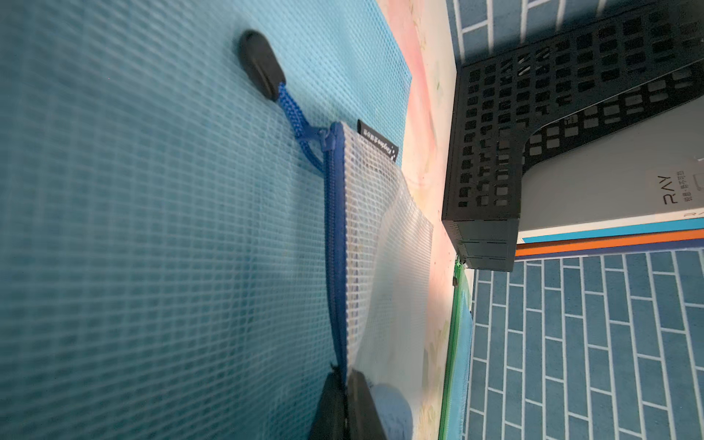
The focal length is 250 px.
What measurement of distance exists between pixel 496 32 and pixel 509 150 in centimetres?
18.4

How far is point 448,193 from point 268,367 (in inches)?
12.59

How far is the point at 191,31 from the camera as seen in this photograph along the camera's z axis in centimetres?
6.8

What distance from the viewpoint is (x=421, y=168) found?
257mm

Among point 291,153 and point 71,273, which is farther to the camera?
point 291,153

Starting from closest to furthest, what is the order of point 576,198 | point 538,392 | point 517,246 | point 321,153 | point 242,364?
point 242,364 → point 321,153 → point 576,198 → point 517,246 → point 538,392

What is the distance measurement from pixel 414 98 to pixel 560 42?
0.276 meters

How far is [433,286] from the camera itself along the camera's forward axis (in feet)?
1.039

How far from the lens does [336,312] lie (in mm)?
81

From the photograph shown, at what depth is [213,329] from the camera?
7.7 cm

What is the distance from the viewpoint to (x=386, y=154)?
0.149m

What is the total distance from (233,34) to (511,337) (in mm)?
849

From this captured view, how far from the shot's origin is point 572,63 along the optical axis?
31.3cm

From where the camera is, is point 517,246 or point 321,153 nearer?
point 321,153

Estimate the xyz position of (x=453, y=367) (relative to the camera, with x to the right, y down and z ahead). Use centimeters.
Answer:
(18.5, 21.1, 41.8)

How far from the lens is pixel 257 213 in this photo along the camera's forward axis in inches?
3.45

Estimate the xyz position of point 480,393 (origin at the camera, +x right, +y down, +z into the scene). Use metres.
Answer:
(0.378, 0.413, 0.681)

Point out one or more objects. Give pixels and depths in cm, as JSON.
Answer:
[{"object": "black file rack", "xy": [495, 151], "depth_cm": 33.1}]
